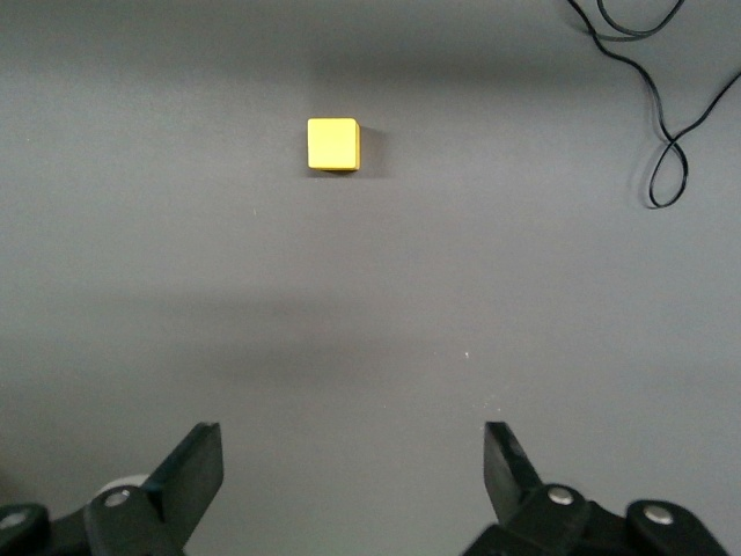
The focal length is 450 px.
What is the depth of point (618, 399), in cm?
55.6
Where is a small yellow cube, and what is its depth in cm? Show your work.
Location: (332, 136)
Endpoints: (308, 144), (359, 144)
Size in pixels = 359 − 308 = 51 px
Physical size ≈ 5.3 cm
Distance = focal length × physical size / size in pixels = 450 × 5.3 / 51 = 46.8 cm
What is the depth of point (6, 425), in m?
0.62
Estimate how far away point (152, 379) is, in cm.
58.9
